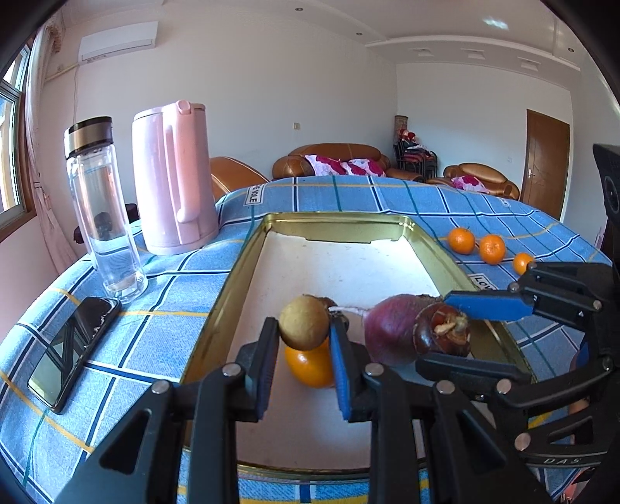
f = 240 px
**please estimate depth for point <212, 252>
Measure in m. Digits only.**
0.309

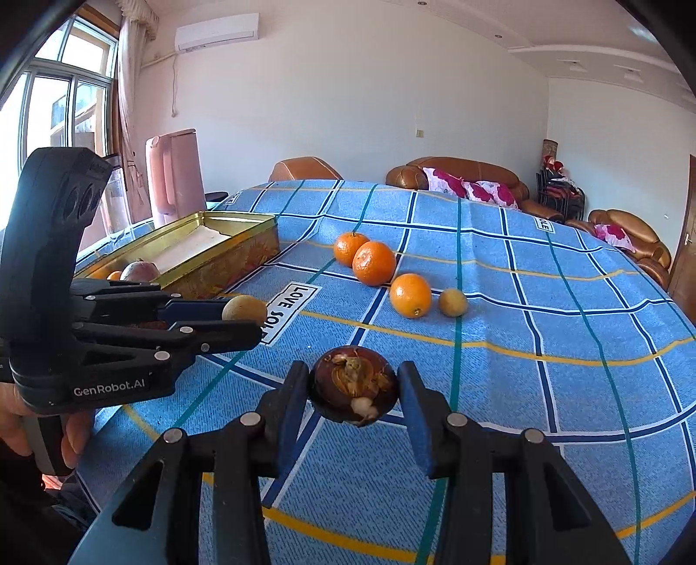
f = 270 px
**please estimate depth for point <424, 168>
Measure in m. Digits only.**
2.391

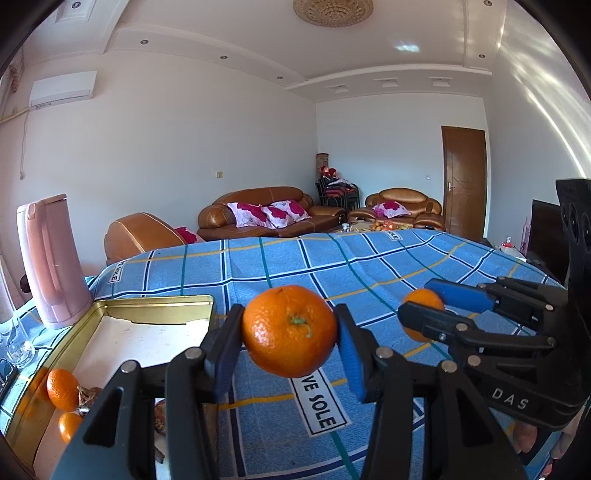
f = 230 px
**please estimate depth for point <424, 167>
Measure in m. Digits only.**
3.374

